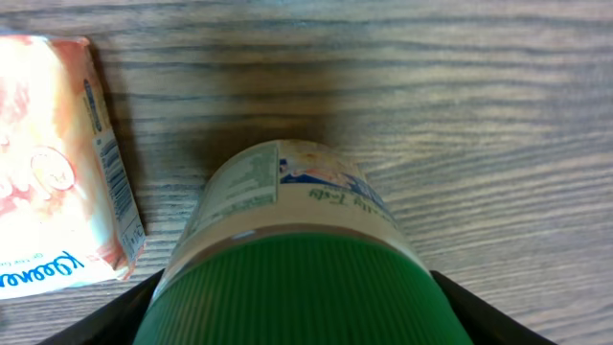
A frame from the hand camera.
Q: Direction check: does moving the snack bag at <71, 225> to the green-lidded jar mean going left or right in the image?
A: right
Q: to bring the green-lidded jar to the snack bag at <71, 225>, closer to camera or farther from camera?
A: farther
